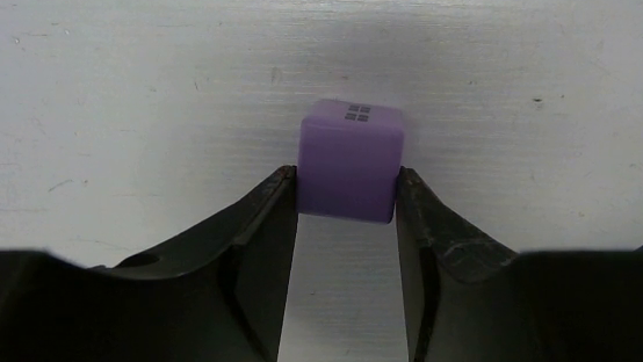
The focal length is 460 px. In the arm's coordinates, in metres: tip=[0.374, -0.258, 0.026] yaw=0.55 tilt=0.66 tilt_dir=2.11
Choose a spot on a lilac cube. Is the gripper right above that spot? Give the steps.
Lilac cube: pixel (352, 139)
Where the gripper would land: (346, 177)
Error right in the picture ≈ 0.002 m
Error up in the picture ≈ 0.017 m
Picture right, in the arm's axes = (cos(yaw), sin(yaw)) = (cos(0.55), sin(0.55)) = (0.853, 0.523)
Picture up, in the arm's axes = (-sin(yaw), cos(yaw)) = (-0.523, 0.853)
Move = error right · picture right + error up · picture up = 0.002 · (0.853, 0.523) + 0.017 · (-0.523, 0.853) = (-0.007, 0.016) m
Goal = tip + move = (0.374, -0.258) + (-0.007, 0.016) = (0.367, -0.242) m
Distance to move = √((-0.007)² + 0.016²) = 0.017 m
Lined up (within 0.02 m)? 0.017 < 0.02, so yes
